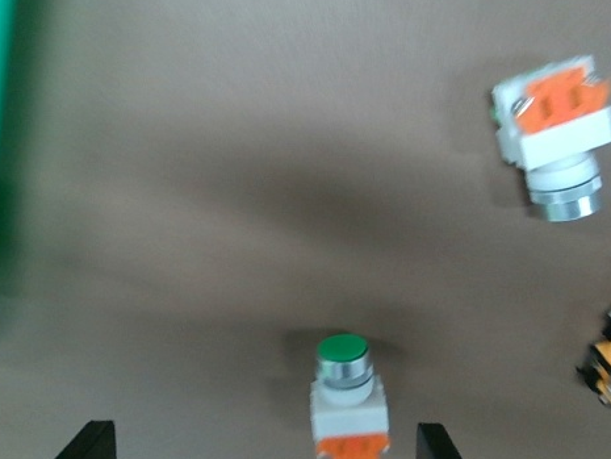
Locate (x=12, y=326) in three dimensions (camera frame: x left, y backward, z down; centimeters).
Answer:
(15.2, -26.0, 5.0)

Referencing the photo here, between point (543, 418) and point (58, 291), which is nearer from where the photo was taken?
point (58, 291)

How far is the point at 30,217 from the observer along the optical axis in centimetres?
24.1

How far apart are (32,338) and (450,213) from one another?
222 millimetres

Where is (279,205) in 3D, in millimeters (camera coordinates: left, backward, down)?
(13, -242, -11)

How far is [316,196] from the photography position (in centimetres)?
24.1

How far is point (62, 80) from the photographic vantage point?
0.223m

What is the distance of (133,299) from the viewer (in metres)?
0.256

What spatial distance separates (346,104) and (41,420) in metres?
0.237

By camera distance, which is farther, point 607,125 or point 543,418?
point 543,418

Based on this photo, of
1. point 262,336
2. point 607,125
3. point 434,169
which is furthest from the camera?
point 262,336

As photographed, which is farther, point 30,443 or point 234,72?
point 30,443

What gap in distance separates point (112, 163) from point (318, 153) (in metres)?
0.095

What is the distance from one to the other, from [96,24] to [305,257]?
0.455ft

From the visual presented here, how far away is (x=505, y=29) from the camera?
0.718 feet

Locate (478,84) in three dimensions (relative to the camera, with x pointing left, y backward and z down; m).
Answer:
(-0.076, -0.226, -0.064)

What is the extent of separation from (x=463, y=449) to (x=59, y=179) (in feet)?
0.841

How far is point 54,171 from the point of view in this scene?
9.25 inches

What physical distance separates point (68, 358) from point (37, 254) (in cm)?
5.9

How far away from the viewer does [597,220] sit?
245mm

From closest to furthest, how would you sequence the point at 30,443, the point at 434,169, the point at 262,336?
the point at 434,169 < the point at 262,336 < the point at 30,443

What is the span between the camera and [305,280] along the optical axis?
9.99 inches

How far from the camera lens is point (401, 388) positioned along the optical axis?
0.896ft
